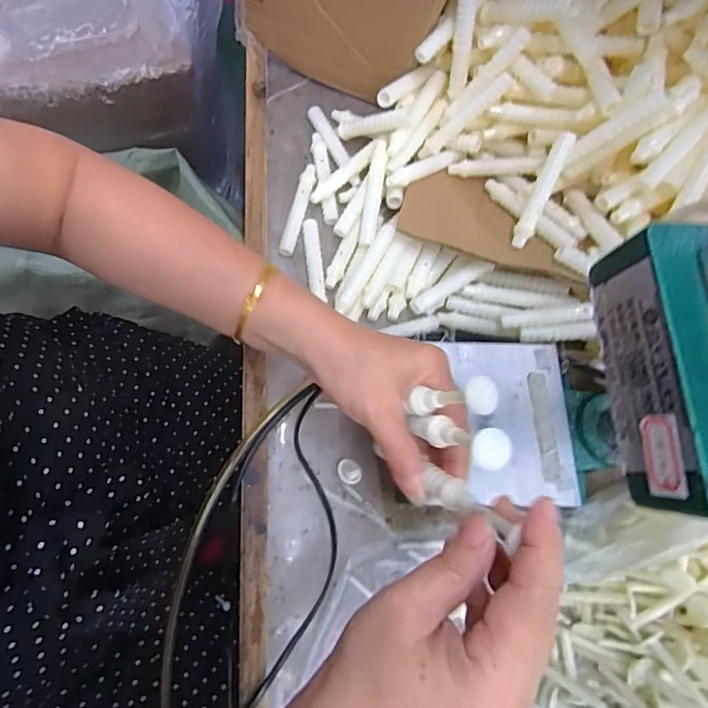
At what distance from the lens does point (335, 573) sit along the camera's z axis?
0.40m

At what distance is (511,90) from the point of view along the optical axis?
1.411ft

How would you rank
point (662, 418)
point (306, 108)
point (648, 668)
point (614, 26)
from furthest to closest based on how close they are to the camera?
point (306, 108) > point (614, 26) > point (648, 668) > point (662, 418)

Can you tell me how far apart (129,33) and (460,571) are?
83.9cm

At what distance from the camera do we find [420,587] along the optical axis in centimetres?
22.8

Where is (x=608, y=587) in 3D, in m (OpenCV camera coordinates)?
(0.178, 0.166, 0.408)

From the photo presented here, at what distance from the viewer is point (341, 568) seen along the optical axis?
0.40 metres

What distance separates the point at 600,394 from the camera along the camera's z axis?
0.44 meters

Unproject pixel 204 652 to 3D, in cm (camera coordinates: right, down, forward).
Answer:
(-13.7, 26.3, 44.4)

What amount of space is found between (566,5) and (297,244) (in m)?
0.26

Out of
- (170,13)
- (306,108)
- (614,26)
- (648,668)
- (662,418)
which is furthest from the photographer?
(170,13)

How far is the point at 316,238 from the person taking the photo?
1.475 feet

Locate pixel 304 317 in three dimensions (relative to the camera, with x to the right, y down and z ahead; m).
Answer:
(-0.033, -0.024, 0.309)

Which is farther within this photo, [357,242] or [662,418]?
[357,242]

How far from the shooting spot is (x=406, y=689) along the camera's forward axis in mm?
205

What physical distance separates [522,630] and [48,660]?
28.0cm

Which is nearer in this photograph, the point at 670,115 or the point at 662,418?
the point at 662,418

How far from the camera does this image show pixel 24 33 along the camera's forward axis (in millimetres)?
648

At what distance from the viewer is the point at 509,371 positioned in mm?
414

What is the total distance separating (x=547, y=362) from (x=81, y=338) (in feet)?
1.32

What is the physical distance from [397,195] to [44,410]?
331 mm

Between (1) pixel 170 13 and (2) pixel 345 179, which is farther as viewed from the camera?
(1) pixel 170 13

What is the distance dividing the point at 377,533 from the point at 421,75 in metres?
0.40
